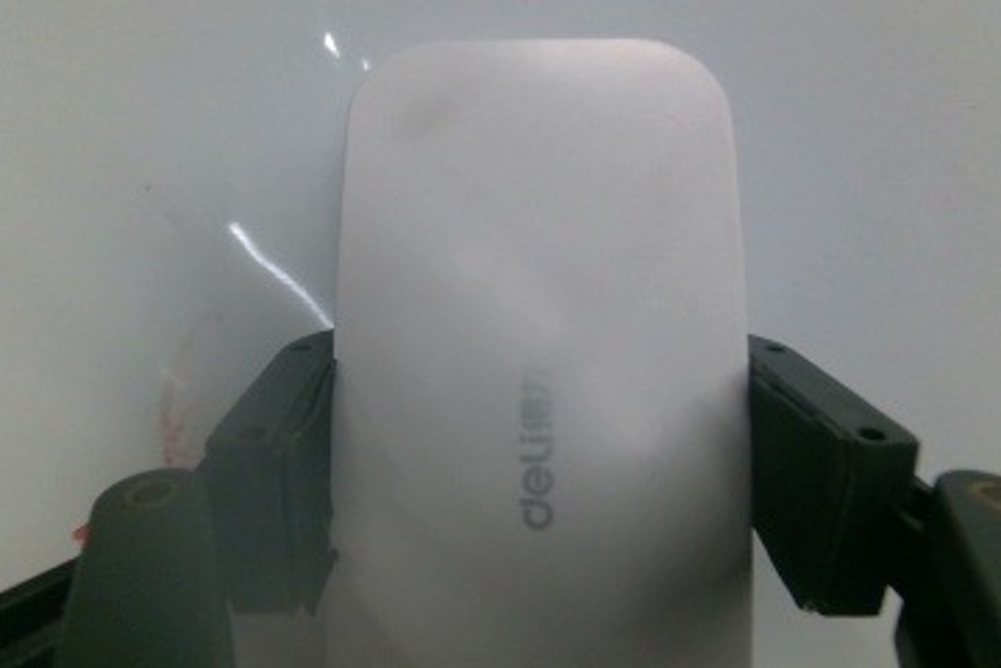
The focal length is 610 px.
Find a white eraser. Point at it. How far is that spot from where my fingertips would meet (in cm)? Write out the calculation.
Where the fingertips would meet: at (522, 368), depth ≈ 11.2 cm
White eraser: at (543, 432), depth ≈ 8.3 cm
Forward = object depth - fingertip depth = 8.3 - 11.2 = -2.9 cm
Right of the fingertips ≈ 0.1 cm
Down from the fingertips ≈ 0.7 cm
Total distance = √(forward² + right² + down²) = √((-2.9)² + 0.1² + 0.7²) = 3.0 cm
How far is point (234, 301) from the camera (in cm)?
12.0
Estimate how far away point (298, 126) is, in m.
0.123
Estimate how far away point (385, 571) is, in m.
0.084
